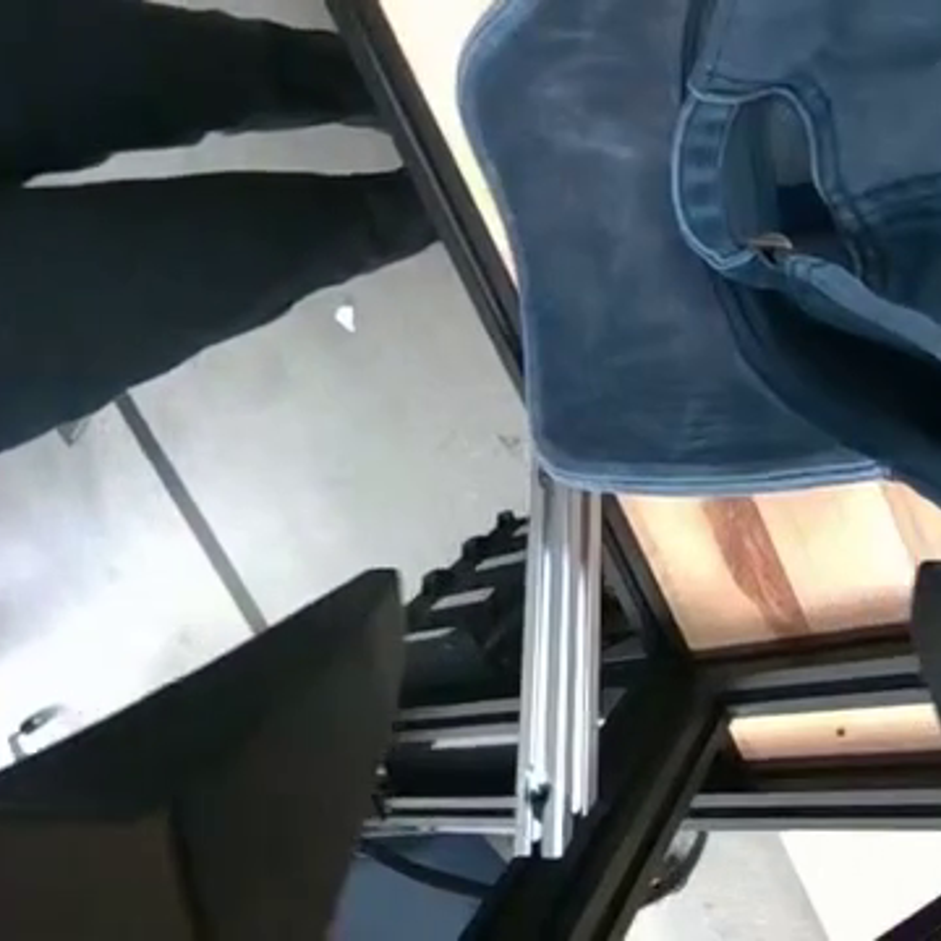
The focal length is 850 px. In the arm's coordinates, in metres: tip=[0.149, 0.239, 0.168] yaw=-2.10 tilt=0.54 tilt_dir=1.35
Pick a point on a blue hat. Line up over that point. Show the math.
Blue hat: at (918, 226)
Going straight down, the gripper lands at: (891, 330)
Error right in the picture ≈ -0.004 m
Error up in the picture ≈ 0.015 m
Picture right, in the arm's axes = (cos(yaw), sin(yaw)) = (cos(-2.10), sin(-2.10)) = (-0.505, -0.863)
Picture up, in the arm's axes = (-sin(yaw), cos(yaw)) = (0.863, -0.505)
Move = error right × picture right + error up × picture up = -0.004 × (-0.505, -0.863) + 0.015 × (0.863, -0.505) = (0.015, -0.004) m
New position = tip + move = (0.149, 0.239) + (0.015, -0.004) = (0.164, 0.235) m
Length of the move = √(0.015² + (-0.004)²) = 0.016 m
Lined up before moving (within 0.02 m)? 0.016 < 0.02, so yes
